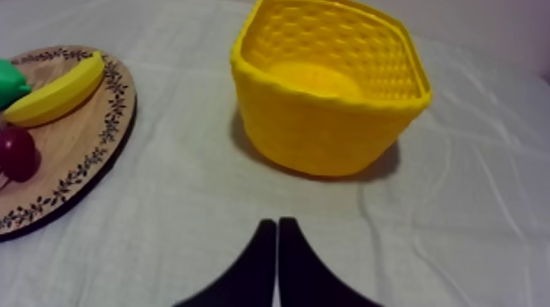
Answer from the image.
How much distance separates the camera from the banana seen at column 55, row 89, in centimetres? ~31.7 centimetres
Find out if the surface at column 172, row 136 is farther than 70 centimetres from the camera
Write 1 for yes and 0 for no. 0
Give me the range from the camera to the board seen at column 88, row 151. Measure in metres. ~0.304 metres
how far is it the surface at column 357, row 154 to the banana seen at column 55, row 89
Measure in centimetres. ~31.9 centimetres
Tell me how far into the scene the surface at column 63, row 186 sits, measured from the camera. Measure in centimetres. ~27.2 centimetres
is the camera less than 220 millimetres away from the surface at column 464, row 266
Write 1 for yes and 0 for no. 0
